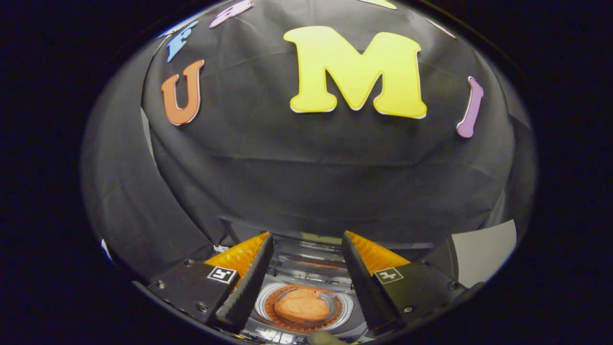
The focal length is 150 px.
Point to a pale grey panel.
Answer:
(483,249)

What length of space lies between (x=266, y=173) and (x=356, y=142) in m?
0.323

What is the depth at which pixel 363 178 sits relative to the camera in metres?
0.480

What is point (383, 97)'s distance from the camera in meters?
0.310

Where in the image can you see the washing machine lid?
(309, 259)

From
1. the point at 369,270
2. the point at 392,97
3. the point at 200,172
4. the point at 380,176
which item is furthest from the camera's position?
the point at 200,172

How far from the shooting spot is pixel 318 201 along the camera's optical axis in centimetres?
57.5

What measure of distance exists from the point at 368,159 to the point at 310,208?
31.7 centimetres

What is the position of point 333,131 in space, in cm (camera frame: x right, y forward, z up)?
(5.9, 39.6, 13.3)

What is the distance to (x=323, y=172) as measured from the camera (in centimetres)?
48.6

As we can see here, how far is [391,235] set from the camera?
669mm

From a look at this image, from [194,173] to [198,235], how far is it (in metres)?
0.582

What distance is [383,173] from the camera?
459 millimetres

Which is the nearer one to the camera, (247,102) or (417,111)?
(417,111)

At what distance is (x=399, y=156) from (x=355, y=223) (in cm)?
39.0

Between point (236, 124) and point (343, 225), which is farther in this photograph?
point (343, 225)

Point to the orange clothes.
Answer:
(301, 306)

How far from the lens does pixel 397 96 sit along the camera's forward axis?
0.296m

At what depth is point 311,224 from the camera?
0.673 m

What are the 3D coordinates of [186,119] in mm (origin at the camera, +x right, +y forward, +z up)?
(-495, 418, 253)

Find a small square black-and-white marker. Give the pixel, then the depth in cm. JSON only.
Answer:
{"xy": [221, 274], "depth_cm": 5.8}
